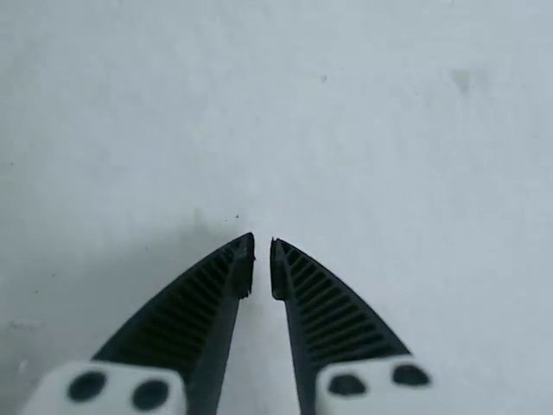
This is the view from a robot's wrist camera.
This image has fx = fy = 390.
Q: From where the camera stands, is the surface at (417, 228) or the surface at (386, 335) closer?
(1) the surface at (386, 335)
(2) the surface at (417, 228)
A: 1
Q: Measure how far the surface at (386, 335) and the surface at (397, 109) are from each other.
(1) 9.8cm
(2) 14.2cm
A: 2
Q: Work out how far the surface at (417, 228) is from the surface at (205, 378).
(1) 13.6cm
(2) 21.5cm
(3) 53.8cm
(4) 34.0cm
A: 1
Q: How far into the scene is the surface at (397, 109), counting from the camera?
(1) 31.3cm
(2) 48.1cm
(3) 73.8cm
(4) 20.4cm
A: 4
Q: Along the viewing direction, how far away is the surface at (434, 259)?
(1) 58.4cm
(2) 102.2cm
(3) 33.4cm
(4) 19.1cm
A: 4
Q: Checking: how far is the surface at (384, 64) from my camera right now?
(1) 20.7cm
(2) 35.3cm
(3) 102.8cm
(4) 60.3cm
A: 1
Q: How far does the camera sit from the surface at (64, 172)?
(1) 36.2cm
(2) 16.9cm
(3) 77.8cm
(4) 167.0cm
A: 2
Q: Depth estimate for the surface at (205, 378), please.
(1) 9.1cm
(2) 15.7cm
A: 1
